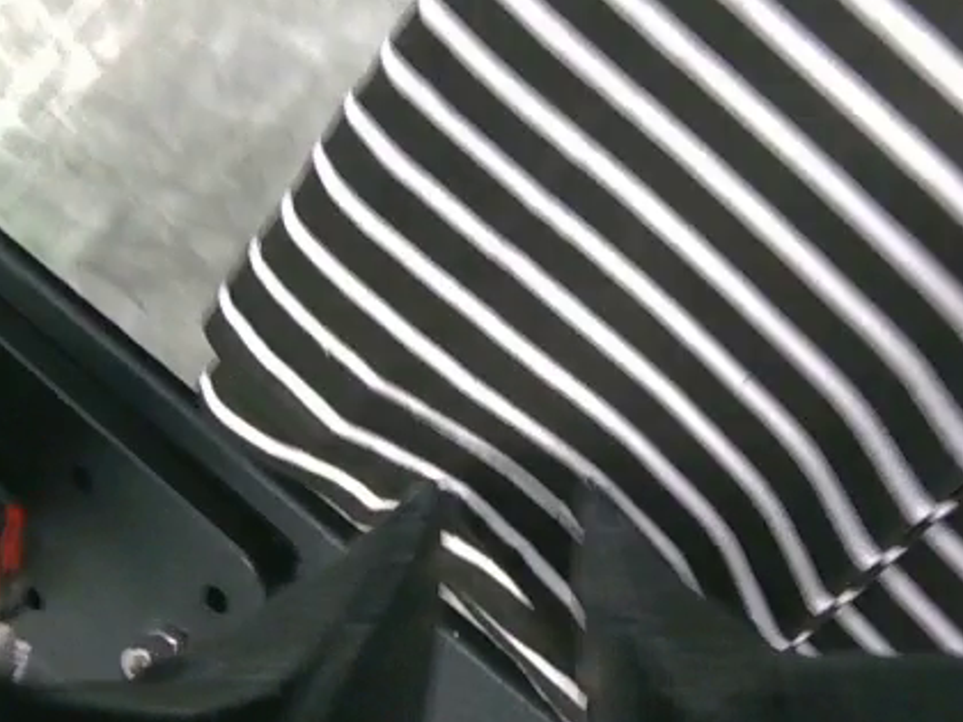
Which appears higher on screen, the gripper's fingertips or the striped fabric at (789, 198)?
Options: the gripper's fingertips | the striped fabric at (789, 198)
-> the striped fabric at (789, 198)
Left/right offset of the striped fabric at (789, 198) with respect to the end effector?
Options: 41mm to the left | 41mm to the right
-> 41mm to the right
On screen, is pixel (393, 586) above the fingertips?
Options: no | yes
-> no
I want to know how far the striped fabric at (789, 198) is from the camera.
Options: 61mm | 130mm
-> 130mm
